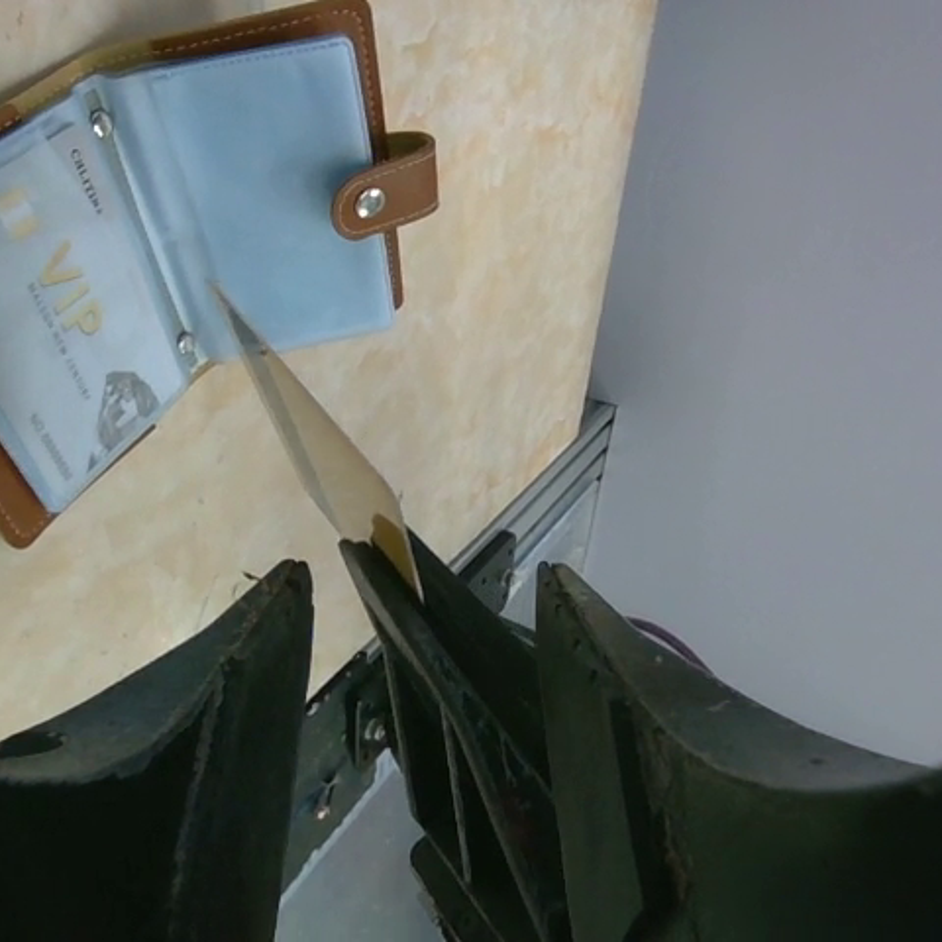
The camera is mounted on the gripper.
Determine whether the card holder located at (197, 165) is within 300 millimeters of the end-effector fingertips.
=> Yes
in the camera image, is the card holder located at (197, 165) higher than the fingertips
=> Yes
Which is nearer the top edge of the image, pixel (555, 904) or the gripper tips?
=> The gripper tips
